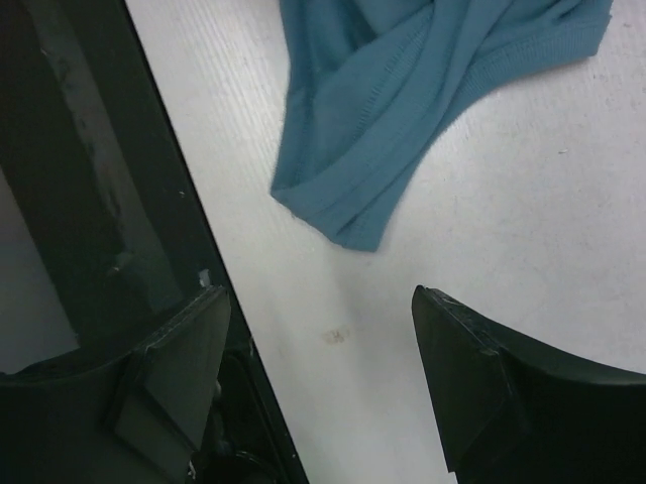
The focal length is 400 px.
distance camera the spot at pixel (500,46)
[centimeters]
Close to 19.5cm.
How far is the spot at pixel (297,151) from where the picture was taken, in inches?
The depth is 9.4in.
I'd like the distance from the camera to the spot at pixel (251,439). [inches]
I'd estimate 11.0in.
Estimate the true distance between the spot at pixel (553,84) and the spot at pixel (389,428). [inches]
Roughly 9.5in in a straight line.
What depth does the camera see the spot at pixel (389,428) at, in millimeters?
The depth is 277mm.
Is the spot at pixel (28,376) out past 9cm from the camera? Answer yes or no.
no
